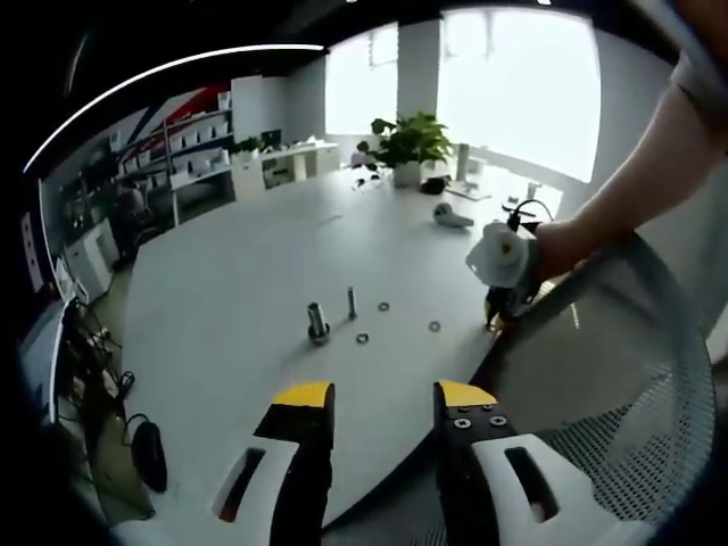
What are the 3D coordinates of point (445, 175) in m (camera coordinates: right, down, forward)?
(0.343, -0.550, 1.171)

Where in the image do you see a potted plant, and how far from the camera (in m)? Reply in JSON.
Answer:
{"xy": [410, 147], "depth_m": 0.903}

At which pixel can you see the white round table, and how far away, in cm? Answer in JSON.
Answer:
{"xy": [250, 262], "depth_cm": 53.6}

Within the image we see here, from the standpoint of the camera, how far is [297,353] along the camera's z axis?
335 millimetres

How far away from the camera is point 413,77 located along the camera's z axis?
204.7 cm

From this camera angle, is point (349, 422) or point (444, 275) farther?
point (444, 275)

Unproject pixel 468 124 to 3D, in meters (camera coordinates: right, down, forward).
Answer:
(0.924, -1.638, 2.058)

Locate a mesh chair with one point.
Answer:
(613,377)

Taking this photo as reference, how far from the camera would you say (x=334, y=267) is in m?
0.52

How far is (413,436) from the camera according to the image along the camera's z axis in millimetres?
239

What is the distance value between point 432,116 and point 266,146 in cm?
339.2

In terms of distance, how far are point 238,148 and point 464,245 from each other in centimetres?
348.1

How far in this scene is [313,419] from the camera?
0.243 feet

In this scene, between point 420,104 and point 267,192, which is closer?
point 267,192

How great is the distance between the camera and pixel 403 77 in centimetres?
212.7

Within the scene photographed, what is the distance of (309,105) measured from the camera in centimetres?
374.0

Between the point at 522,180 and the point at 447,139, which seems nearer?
the point at 447,139

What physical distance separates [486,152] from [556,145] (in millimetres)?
780

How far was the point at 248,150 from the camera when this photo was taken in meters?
2.64

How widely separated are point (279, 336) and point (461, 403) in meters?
0.34

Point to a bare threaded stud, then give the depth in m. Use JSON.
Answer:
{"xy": [352, 304], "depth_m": 0.379}
